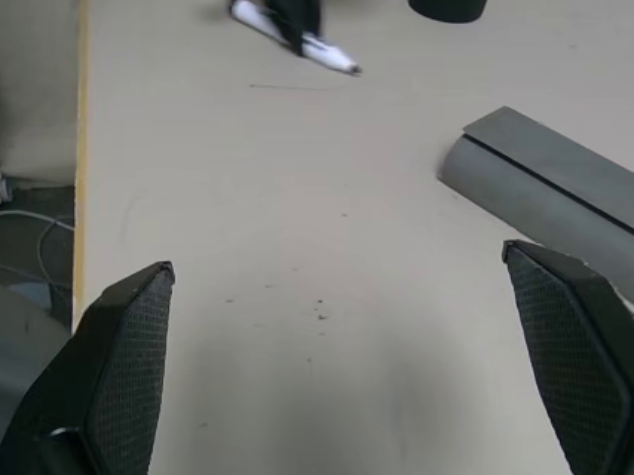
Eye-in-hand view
At what distance from the camera does the spot at column 92, row 74 appear?
approx. 351 mm
Range to the spot at column 60, row 472?
approx. 78 mm
Work out which of the spot at column 461, row 302 and the spot at column 2, row 322 is closer to the camera.
the spot at column 461, row 302
The spot at column 9, row 315 and the spot at column 559, row 319: which of them is farther from the lens?
the spot at column 9, row 315
